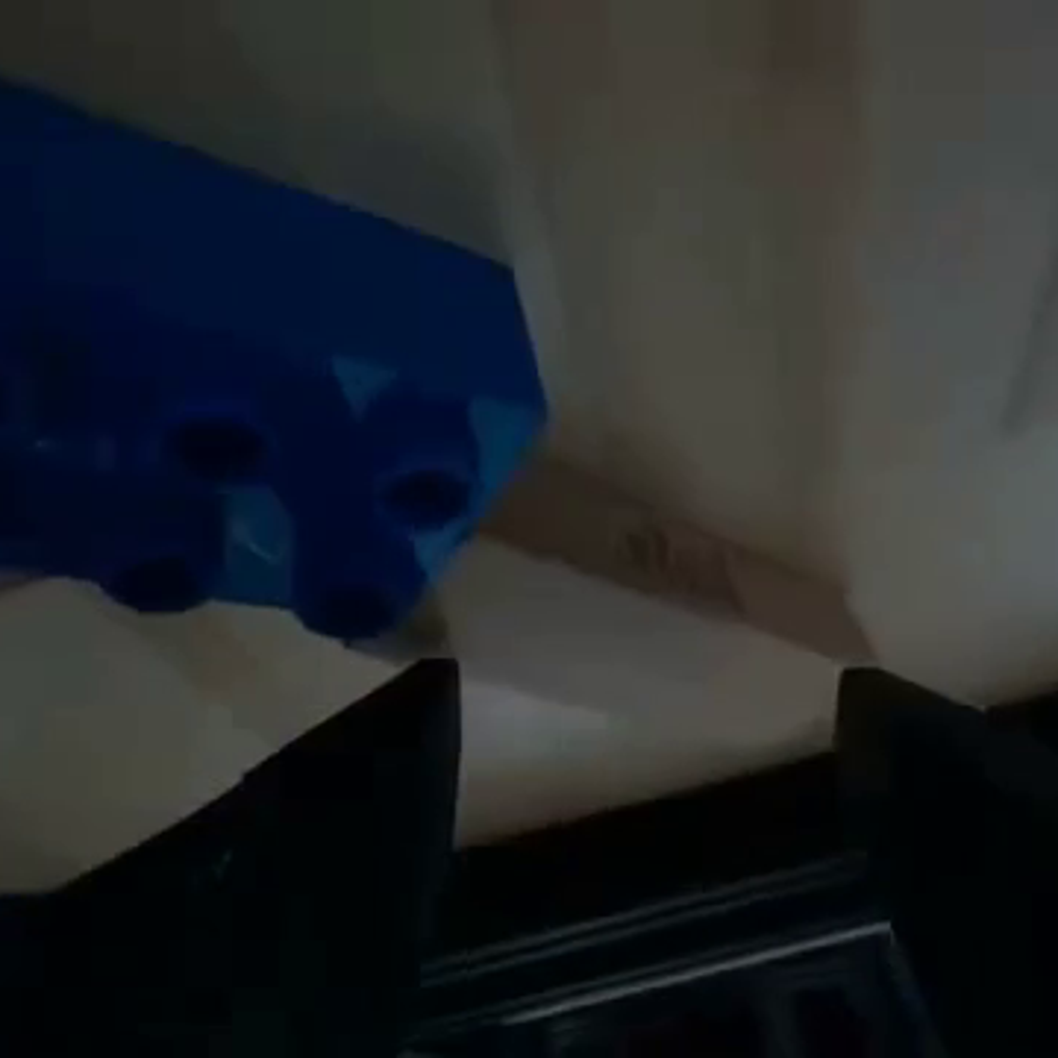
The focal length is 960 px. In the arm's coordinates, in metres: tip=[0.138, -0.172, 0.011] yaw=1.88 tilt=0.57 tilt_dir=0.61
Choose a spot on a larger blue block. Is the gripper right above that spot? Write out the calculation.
Larger blue block: at (22, 348)
Going straight down, the gripper lands at: (637, 613)
Gap right in the picture ≈ -0.046 m
Gap up in the picture ≈ 0.056 m
Picture right, in the arm's axes = (cos(yaw), sin(yaw)) = (cos(1.88), sin(1.88)) = (-0.304, 0.953)
Picture up, in the arm's axes = (-sin(yaw), cos(yaw)) = (-0.953, -0.304)
Move = gap right × picture right + gap up × picture up = -0.046 × (-0.304, 0.953) + 0.056 × (-0.953, -0.304) = (-0.039, -0.061) m
Goal = tip + move = (0.138, -0.172) + (-0.039, -0.061) = (0.099, -0.233) m
Length of the move = √((-0.039)² + (-0.061)²) = 0.072 m
Lined up (within 0.02 m)? 0.072 ≥ 0.02, so no
